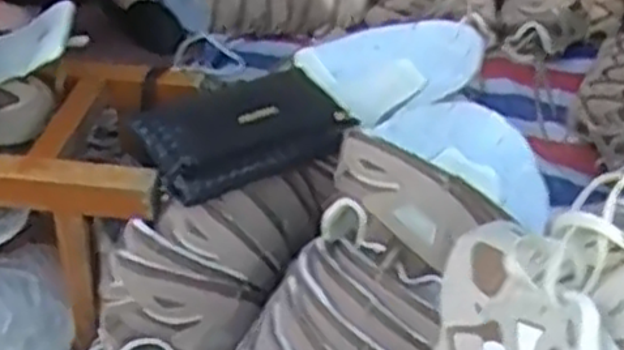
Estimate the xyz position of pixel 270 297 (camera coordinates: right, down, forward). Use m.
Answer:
(-0.038, 0.112, 0.803)

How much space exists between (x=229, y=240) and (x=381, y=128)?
19.9 centimetres

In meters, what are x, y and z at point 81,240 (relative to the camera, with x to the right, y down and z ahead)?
(-0.227, 0.065, 0.862)

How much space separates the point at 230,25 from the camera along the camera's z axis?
1.503 meters

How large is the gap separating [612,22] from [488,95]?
10.56 inches

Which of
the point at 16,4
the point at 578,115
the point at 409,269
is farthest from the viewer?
the point at 16,4

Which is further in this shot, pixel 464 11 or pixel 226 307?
pixel 464 11

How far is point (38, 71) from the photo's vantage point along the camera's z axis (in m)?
0.857

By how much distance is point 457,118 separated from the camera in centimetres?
93.2

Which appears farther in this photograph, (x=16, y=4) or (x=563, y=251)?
(x=16, y=4)

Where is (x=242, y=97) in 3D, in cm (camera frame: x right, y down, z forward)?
(-6.7, -7.4, 83.6)

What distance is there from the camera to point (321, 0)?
1.528 metres

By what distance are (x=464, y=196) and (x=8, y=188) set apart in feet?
1.374

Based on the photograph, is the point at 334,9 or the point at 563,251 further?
the point at 334,9

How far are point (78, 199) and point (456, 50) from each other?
44.1 cm

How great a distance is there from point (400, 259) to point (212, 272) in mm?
180

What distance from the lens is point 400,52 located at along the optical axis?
3.358 ft

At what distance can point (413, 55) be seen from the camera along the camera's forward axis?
1.021 metres

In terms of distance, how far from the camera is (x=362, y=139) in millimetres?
815

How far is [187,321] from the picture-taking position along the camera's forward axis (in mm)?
791

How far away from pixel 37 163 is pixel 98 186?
0.190 feet

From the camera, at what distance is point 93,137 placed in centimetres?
128.6

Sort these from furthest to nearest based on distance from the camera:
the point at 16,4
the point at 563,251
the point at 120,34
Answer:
the point at 120,34
the point at 16,4
the point at 563,251
